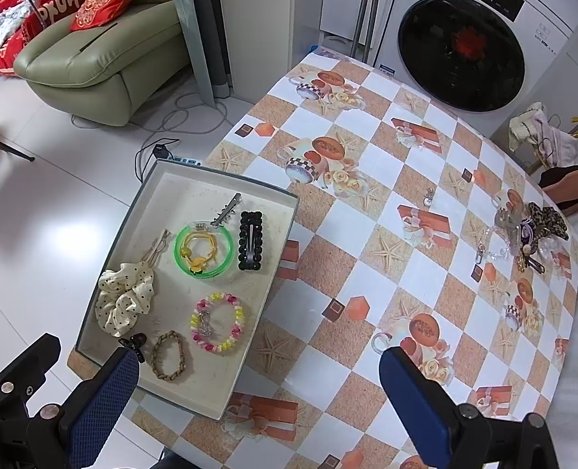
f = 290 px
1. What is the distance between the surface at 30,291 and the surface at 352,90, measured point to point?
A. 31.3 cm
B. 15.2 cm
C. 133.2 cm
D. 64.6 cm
C.
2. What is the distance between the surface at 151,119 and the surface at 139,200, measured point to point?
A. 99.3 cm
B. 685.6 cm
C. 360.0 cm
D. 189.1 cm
A.
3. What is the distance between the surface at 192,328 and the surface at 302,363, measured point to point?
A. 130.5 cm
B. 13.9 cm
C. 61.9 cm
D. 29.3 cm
B.
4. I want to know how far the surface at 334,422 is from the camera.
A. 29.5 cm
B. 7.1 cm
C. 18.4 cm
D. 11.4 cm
A.
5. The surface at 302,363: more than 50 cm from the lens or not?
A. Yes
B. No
B.
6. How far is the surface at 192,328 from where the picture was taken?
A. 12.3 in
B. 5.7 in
A.
